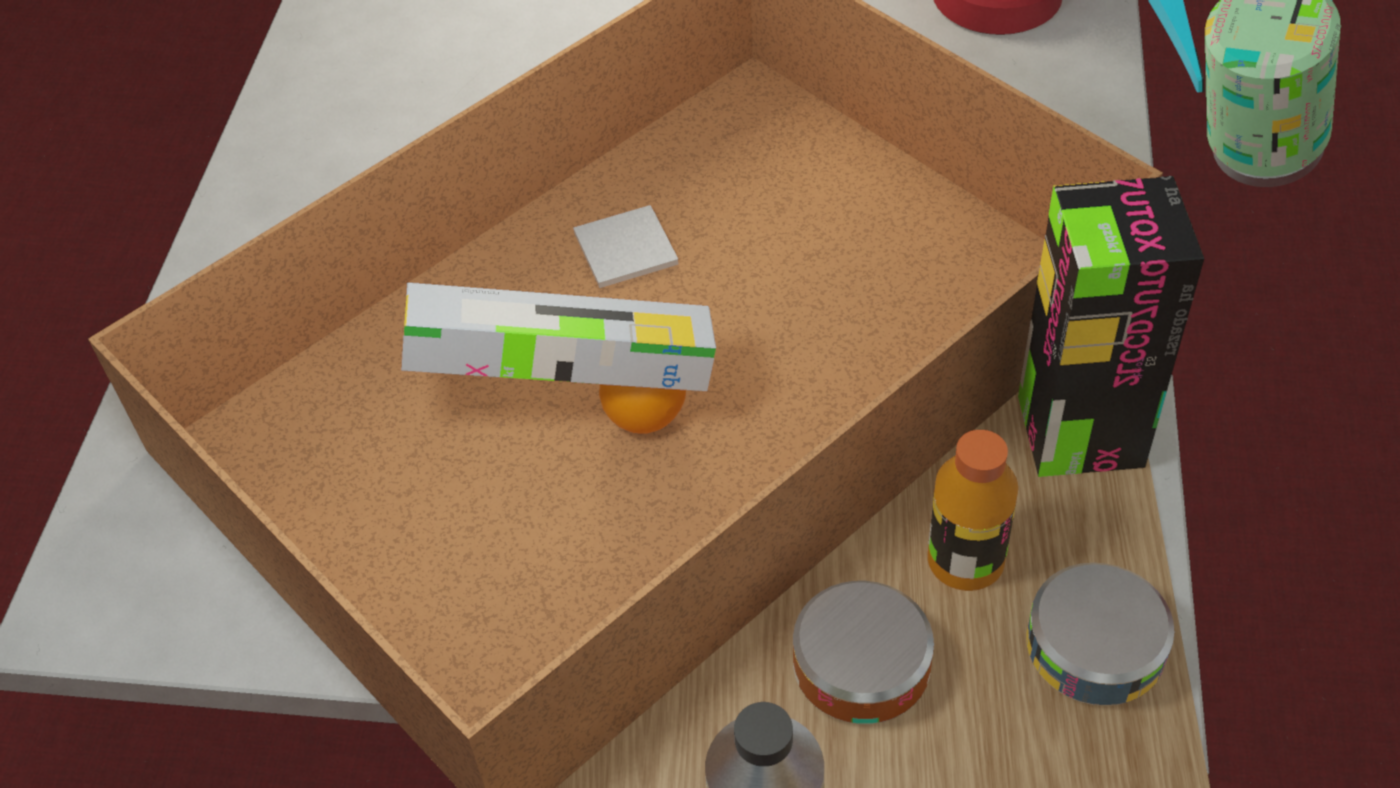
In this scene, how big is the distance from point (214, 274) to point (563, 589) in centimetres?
31.8

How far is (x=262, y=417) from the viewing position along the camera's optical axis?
1.137m

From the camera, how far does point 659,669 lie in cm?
95.9

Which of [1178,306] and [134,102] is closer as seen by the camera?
[1178,306]

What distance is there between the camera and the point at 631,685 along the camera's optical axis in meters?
0.944

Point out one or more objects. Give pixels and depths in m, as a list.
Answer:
- box (1106, 323): 0.958 m

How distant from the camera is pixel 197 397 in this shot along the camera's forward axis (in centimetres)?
112.6

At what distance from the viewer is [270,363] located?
115.8cm

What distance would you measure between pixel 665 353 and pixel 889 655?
0.241m

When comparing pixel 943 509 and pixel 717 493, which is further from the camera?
pixel 717 493

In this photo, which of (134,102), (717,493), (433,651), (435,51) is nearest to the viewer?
(433,651)

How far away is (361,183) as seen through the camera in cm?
112.2

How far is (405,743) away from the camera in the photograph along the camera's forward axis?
5.454 ft

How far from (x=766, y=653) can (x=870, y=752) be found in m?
0.092

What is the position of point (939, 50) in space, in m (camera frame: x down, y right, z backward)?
(-0.253, 0.177, -1.178)

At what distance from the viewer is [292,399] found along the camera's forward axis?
45.13 inches

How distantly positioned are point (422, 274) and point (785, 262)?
0.909ft

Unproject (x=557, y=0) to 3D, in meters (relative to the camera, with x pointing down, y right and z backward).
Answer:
(-0.354, -0.128, -1.435)
